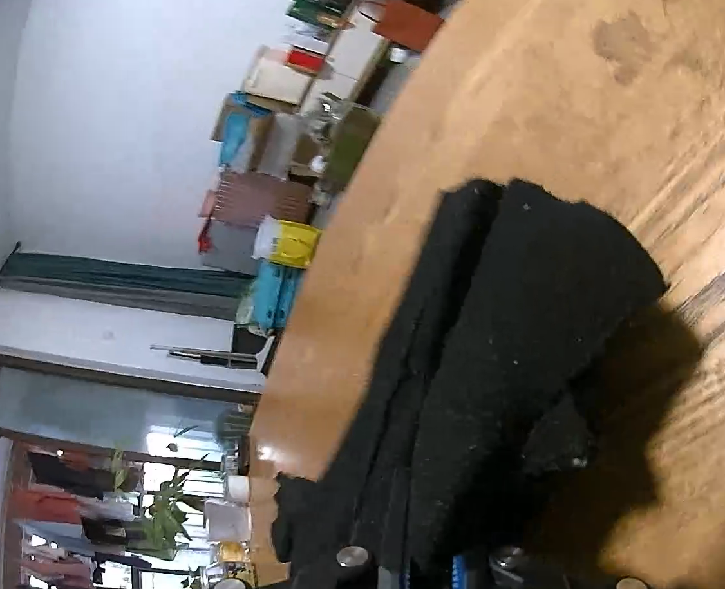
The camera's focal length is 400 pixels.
Guess how far the spot at pixel (259, 191) is from the lens. Measure in feet. Digits only. Answer: 7.8
Guess how far the spot at pixel (222, 353) is from the lens. Measure in feet. Digits only. Answer: 8.9
Guess how far the spot at pixel (303, 208) is from the lens. Measure in feet. Digits only. Answer: 8.2
Guess how far the spot at pixel (304, 186) is from the lens. Measure in feet. Digits only. Answer: 7.9
Guess how far the spot at pixel (120, 292) is from the lens. Measure in feet. Digits only. Answer: 8.8
Is the spot at pixel (445, 564) further back in the scene than the spot at pixel (612, 585)? Answer: yes
